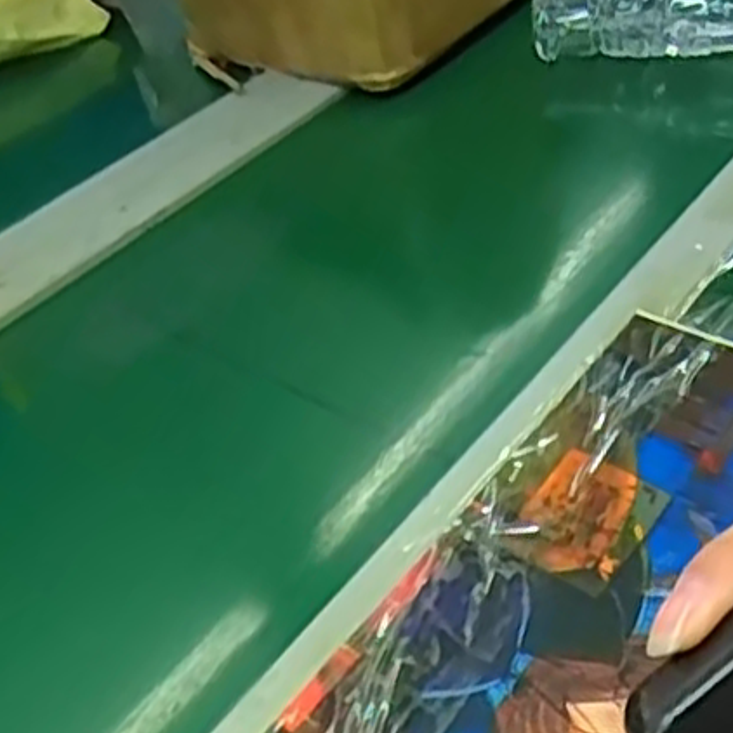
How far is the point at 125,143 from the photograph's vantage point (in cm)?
104.4

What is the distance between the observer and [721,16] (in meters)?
0.698

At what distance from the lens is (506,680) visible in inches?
15.65

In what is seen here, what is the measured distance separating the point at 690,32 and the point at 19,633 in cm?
66.8

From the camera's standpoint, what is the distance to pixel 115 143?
1.031 meters

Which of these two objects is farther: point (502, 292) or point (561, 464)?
point (502, 292)

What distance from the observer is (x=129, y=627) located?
0.926 metres

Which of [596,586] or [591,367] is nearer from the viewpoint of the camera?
[596,586]

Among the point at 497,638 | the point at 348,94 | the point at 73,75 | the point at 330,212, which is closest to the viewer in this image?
the point at 497,638

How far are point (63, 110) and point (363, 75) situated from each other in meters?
0.334

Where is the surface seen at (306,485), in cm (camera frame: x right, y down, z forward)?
(-5.0, 10.2, 97.5)

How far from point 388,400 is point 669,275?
46.0 centimetres

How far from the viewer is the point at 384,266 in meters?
0.919

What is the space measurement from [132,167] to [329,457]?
0.329m

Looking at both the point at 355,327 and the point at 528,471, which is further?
the point at 355,327

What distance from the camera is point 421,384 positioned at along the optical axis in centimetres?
98.9

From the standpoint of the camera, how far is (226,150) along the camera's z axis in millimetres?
766

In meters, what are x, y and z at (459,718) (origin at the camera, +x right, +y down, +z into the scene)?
(0.034, 0.123, 0.391)

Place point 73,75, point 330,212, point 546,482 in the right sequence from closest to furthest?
1. point 546,482
2. point 330,212
3. point 73,75

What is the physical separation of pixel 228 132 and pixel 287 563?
39.9 centimetres

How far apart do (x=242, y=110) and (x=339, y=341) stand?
0.230m

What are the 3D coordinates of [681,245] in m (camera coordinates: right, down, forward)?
(0.171, -0.065, 0.562)

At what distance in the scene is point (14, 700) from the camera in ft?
2.920
